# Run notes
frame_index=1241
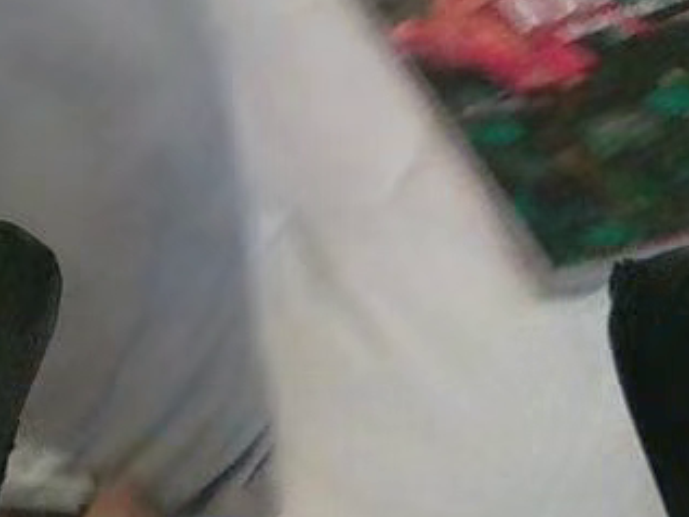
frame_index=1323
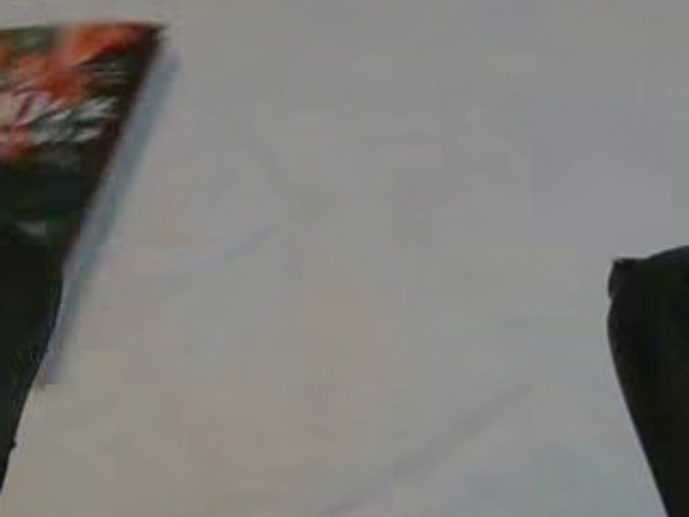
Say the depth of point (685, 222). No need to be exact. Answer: The distance between the lens and point (685, 222) is 335 mm.
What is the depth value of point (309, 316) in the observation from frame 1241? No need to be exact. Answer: The distance from the camera to point (309, 316) in the observation from frame 1241 comes out to 332 mm.
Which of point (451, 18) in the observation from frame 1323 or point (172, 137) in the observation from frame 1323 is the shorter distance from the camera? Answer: Of the two, point (451, 18) in the observation from frame 1323 and point (172, 137) in the observation from frame 1323, the one nearest the camera is point (172, 137) in the observation from frame 1323.
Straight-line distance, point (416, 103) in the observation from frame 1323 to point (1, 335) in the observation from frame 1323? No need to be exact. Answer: The segment joining point (416, 103) in the observation from frame 1323 and point (1, 335) in the observation from frame 1323 has a length of 327 mm.
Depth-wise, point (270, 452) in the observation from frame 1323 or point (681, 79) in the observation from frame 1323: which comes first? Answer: Between point (270, 452) in the observation from frame 1323 and point (681, 79) in the observation from frame 1323, the one more in the foreground is point (270, 452) in the observation from frame 1323.
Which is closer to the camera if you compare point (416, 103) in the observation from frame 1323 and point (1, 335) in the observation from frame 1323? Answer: In the depth comparison of point (416, 103) in the observation from frame 1323 and point (1, 335) in the observation from frame 1323, the closer one is point (1, 335) in the observation from frame 1323.
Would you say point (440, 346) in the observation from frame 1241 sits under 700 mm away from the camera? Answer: Yep.
